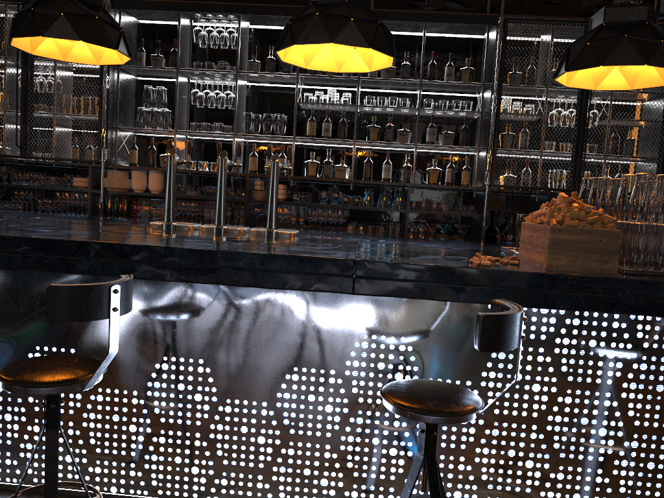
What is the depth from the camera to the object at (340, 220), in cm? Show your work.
Opposite edges: (340, 209), (340, 232)
True size parallel to the image plane ~ 21.9 cm
Size in the image = 232 - 209 = 23 px
Focal length ~ 580 px
Depth = focal length * true size / size in the image = 580 * 21.9 / 23 = 552.3 cm
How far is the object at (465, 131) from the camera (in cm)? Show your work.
Opposite edges: (465, 116), (464, 146)
True size parallel to the image plane ~ 28.4 cm
Size in the image = sqrt((465 - 464)**2 + (146 - 116)**2) = 30 px
Depth = focal length * true size / size in the image = 580 * 28.4 / 30 = 549.1 cm
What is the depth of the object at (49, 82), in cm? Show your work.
Opposite edges: (49, 72), (50, 93)
True size parallel to the image plane ~ 20.3 cm
Size in the image = sqrt((50 - 49)**2 + (93 - 72)**2) = 21 px
Depth = focal length * true size / size in the image = 580 * 20.3 / 21 = 560.7 cm
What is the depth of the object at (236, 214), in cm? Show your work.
Opposite edges: (237, 205), (237, 225)
True size parallel to the image plane ~ 19.1 cm
Size in the image = 225 - 205 = 20 px
Depth = focal length * true size / size in the image = 580 * 19.1 / 20 = 553.9 cm
